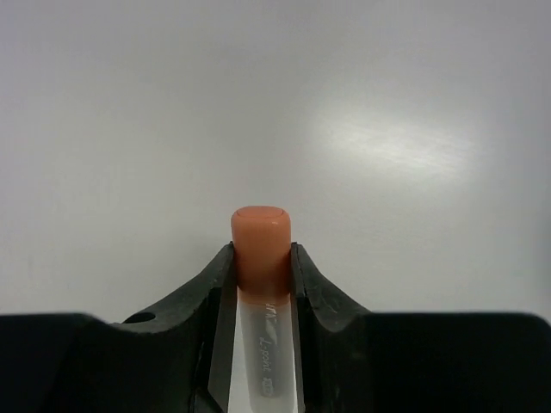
Depth comparison of the spot at pixel 337,28 and the spot at pixel 226,313: the farther is the spot at pixel 337,28.
The actual distance between the spot at pixel 232,63 and the spot at pixel 424,88 is close to 14.6cm.
The spot at pixel 238,179 is at a depth of 26.0cm.
From where the picture was taken, the spot at pixel 430,164 is about 25.2cm away.
